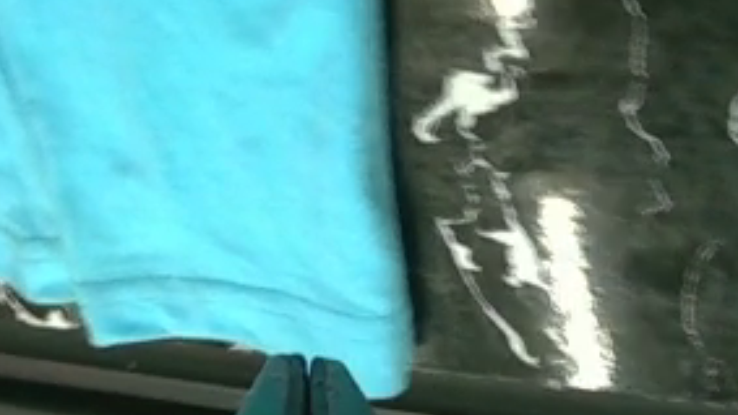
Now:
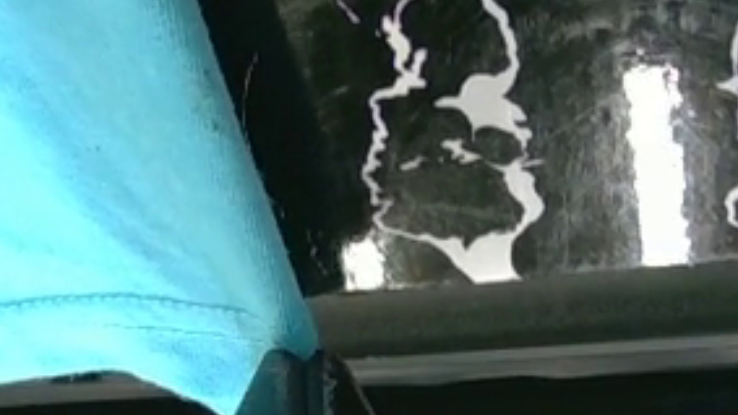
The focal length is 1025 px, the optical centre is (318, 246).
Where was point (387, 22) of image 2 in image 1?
out of view
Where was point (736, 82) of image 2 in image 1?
out of view
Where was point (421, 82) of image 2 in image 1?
out of view
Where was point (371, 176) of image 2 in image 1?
out of view
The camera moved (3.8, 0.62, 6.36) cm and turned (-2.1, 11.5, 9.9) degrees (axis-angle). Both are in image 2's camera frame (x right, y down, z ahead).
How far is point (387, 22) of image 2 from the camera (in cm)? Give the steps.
In image 1: out of view, so can't triangulate
Estimated depth ≈ 12.1 cm
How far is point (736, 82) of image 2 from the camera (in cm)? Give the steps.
In image 1: out of view, so can't triangulate
Estimated depth ≈ 12.0 cm
